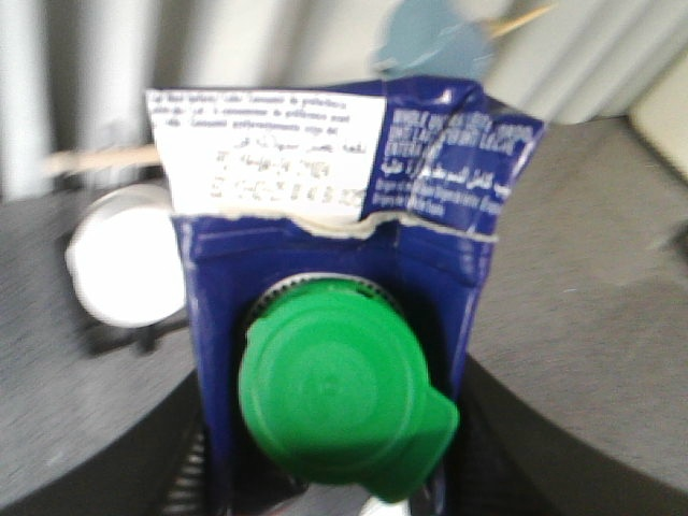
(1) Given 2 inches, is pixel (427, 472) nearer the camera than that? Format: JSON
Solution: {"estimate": false}
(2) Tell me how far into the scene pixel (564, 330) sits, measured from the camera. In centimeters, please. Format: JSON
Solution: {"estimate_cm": 68.4}
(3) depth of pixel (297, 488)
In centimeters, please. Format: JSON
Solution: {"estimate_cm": 9.4}
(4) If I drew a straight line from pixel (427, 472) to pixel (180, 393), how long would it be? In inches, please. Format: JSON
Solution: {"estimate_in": 1.7}
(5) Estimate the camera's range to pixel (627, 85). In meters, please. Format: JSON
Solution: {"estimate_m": 0.923}
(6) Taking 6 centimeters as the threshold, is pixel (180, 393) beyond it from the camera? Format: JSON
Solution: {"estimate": true}
